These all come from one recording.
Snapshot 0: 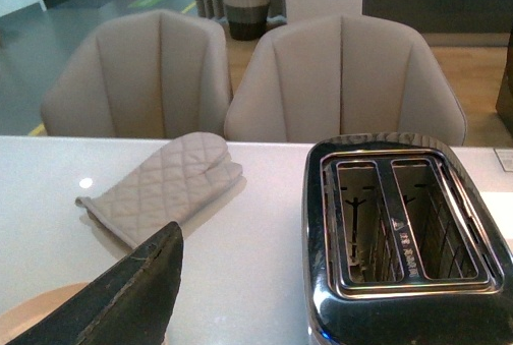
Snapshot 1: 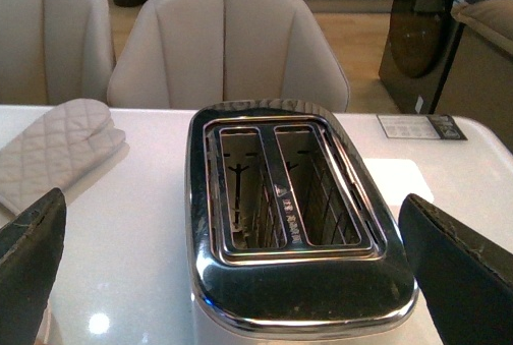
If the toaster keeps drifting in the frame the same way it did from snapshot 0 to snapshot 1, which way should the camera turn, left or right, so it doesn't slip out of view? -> left
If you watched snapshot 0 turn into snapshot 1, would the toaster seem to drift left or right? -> left
